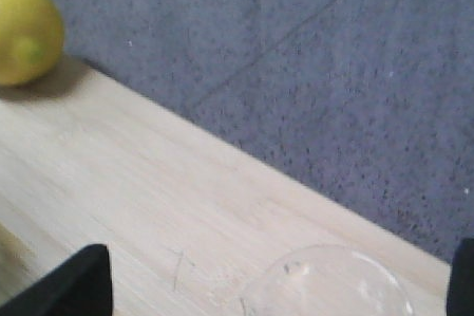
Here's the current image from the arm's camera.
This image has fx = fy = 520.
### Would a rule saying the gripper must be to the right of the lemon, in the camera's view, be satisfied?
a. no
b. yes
b

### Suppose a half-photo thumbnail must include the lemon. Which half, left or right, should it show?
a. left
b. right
a

